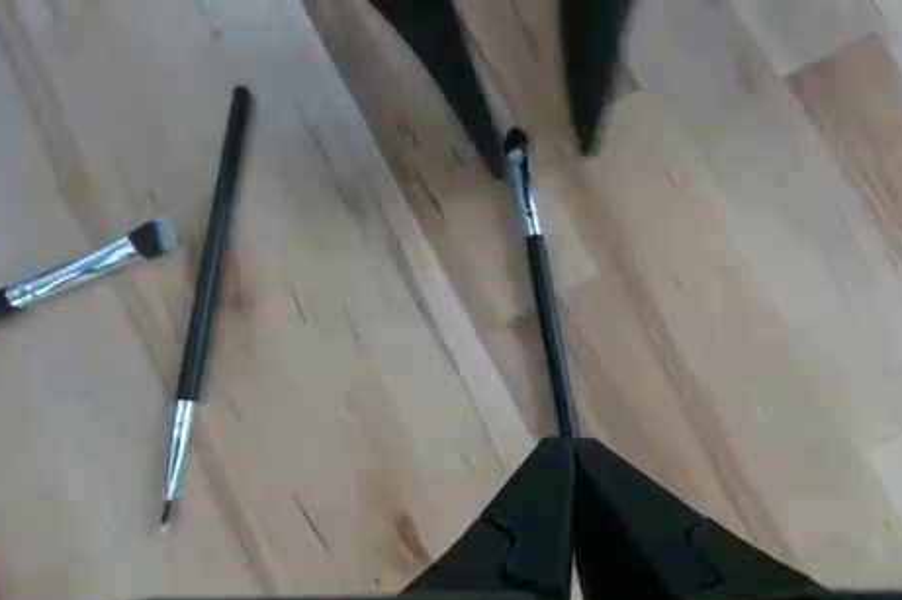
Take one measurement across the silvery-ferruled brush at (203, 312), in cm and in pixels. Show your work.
Actual span ≈ 14.2 cm
Edge pixels: (164, 525), (244, 89)
Apparent span = √((244 − 164)² + (525 − 89)²) = 443 px
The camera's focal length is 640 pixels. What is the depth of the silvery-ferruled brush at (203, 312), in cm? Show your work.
Distance = focal length × actual span / apparent span = 640 × 14.2 / 443 = 20.5 cm
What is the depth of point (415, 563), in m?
0.19
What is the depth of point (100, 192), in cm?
20.7
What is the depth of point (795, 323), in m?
0.20
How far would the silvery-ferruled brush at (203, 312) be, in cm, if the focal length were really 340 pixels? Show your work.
Distance = focal length × actual span / apparent span = 340 × 14.2 / 443 = 10.9 cm
